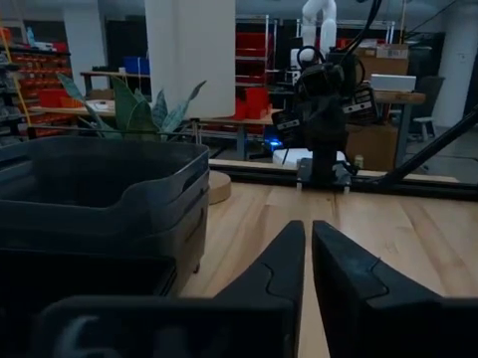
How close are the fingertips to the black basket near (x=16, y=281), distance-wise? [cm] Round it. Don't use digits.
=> Thirty-one centimetres.
